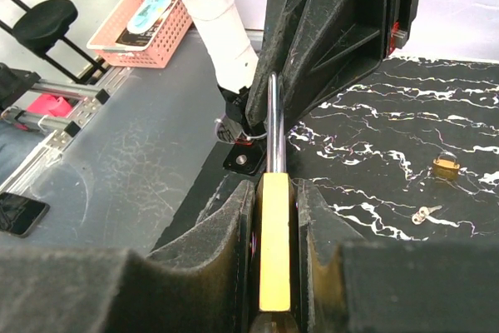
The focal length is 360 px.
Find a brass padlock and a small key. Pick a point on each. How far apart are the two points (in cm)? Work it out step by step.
Brass padlock: pixel (446, 166), depth ~ 53.2 cm
Small key: pixel (423, 212), depth ~ 52.8 cm
Gap across the image ~ 7.5 cm
Depth gap = 53.2 - 52.8 = 0.4 cm
Total distance = sqrt(gap across the image**2 + depth gap**2) = sqrt(7.5**2 + 0.4**2) = 7.5 cm
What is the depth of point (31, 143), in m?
0.888
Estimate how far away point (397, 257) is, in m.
0.034
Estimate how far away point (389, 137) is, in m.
0.625
